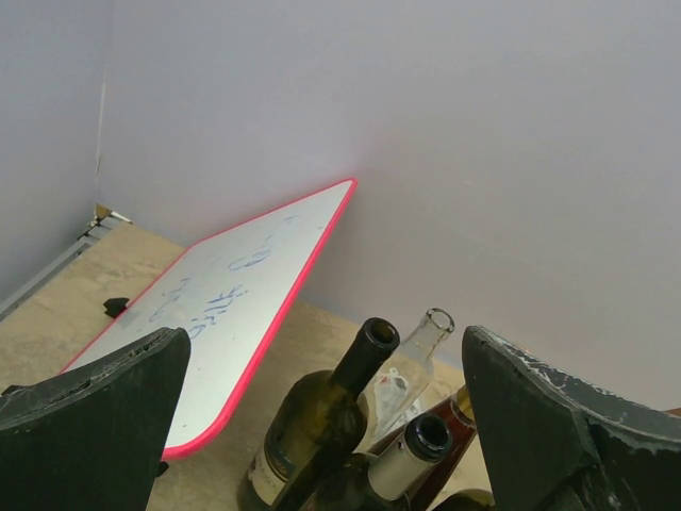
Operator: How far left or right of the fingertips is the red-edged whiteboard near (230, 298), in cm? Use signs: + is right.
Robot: -10.1
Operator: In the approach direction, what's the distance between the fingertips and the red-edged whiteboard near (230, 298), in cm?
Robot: 17.8
